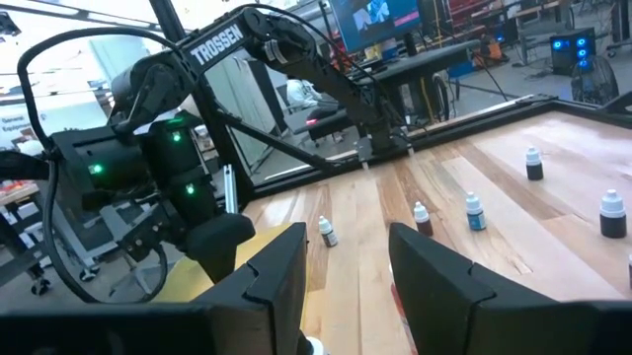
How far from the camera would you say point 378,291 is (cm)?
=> Point 378,291 is at a depth of 36 centimeters.
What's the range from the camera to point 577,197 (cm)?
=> The estimated depth of point 577,197 from the camera is 41 centimeters.
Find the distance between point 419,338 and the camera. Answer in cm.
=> Point 419,338 appears at a camera distance of 8 centimeters.
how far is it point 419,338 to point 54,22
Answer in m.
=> The real-world distance between point 419,338 and point 54,22 is approximately 4.48 meters.
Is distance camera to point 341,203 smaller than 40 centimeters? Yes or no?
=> no
